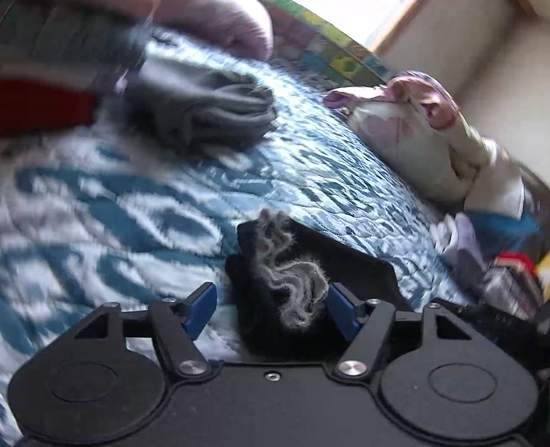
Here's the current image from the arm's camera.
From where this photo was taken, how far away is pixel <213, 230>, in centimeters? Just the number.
23.2
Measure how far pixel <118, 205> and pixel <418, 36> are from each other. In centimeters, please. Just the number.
202.4
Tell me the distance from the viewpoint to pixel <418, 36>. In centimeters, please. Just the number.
132.0
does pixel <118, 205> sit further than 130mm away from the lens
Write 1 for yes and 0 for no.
1
